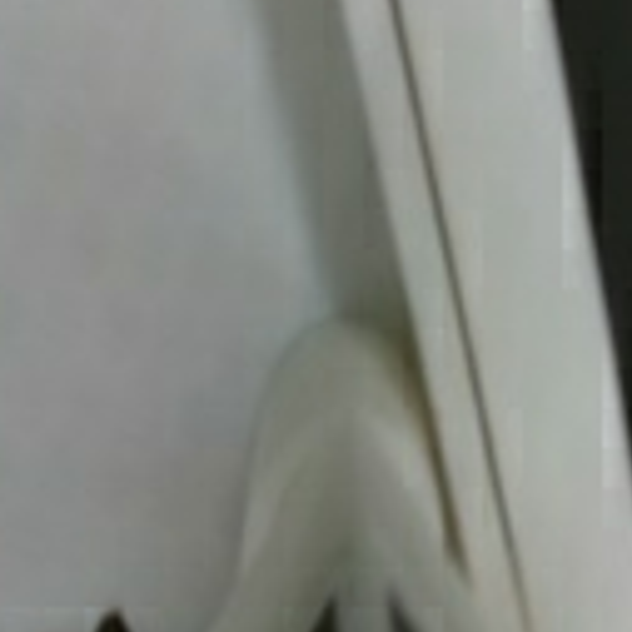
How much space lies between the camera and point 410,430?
0.131 meters

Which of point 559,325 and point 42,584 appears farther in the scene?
point 42,584

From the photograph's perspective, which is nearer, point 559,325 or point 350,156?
point 559,325

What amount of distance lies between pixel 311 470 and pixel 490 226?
3.4cm

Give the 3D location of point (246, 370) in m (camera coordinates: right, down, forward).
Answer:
(-0.013, 0.006, 0.150)

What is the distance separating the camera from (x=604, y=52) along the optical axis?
0.140 metres

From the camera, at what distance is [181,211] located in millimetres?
145

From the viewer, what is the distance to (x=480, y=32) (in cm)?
11.2

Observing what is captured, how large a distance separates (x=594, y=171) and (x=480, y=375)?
0.132 ft

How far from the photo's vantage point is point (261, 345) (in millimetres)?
149

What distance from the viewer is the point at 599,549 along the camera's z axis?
0.416 ft

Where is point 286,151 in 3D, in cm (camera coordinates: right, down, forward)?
(-0.5, -1.7, 14.2)

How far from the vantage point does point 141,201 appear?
14.5 cm

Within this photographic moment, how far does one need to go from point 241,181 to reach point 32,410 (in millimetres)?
45

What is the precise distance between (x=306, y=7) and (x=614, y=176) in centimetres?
6.1

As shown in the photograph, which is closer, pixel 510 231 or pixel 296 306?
pixel 510 231

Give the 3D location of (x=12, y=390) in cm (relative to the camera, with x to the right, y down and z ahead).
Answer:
(-5.5, 0.8, 15.1)

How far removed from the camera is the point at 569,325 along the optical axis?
0.393 feet

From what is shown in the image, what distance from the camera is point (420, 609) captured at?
0.098 m
